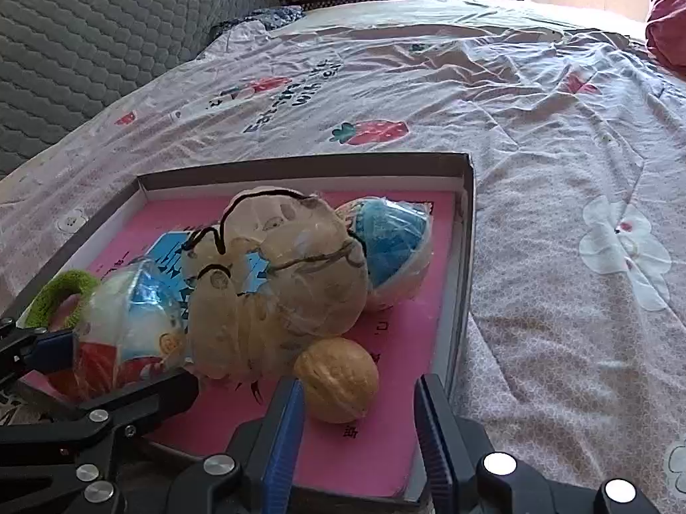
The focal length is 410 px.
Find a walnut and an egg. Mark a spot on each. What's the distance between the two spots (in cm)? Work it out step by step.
Walnut: at (337, 379), depth ≈ 14.5 cm
Egg: at (128, 336), depth ≈ 14.1 cm
Difference across the image ≈ 8.4 cm
Depth difference = 14.5 - 14.1 = 0.4 cm
Straight-line distance = √(difference across the image² + depth difference²) = √(8.4² + 0.4²) = 8.4 cm
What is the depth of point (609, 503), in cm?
6.2
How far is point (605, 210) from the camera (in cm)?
24.3
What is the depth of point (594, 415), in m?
0.149
